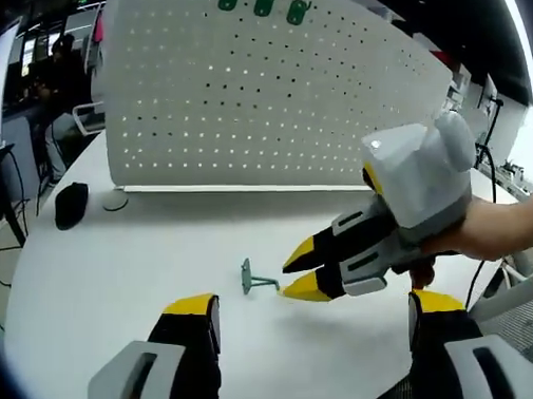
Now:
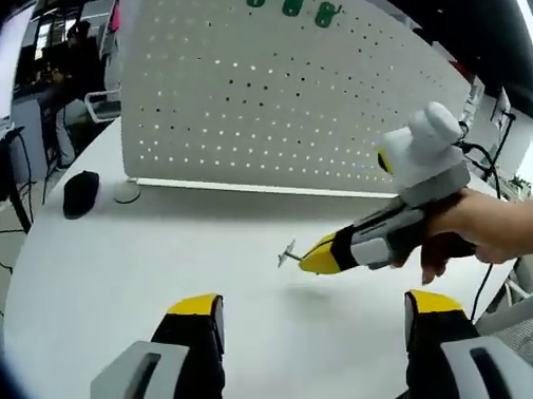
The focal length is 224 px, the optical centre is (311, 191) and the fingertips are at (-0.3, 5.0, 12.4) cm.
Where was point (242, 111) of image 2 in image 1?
[221, 113]
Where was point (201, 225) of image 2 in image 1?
[187, 228]
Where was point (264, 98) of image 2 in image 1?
[241, 99]
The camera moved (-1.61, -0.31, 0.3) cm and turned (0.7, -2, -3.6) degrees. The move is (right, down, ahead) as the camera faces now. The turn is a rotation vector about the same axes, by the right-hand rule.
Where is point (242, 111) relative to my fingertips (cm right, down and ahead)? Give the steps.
Same point in image 1: (221, 113)
Lens distortion: too large to triangulate
Estimated depth ~ 30.4 cm
Right of the camera ~ -10.3 cm
Down from the camera ~ -11.8 cm
Offset = (right, down, depth) - fingertips = (-10.3, -11.8, 30.4) - (-0.3, 5.0, 12.4) = (-10.0, -16.8, 18.0) cm
Is that point where the fingertips would close? no
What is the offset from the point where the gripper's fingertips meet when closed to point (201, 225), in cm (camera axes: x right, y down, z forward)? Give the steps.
Same point in image 1: (187, 228)
Lens distortion: too large to triangulate
Estimated depth ~ 28.0 cm
Right of the camera ~ -15.3 cm
Down from the camera ~ 4.7 cm
Offset = (right, down, depth) - fingertips = (-15.3, 4.7, 28.0) - (-0.3, 5.0, 12.4) = (-15.0, -0.3, 15.6) cm
Is that point where the fingertips would close? no
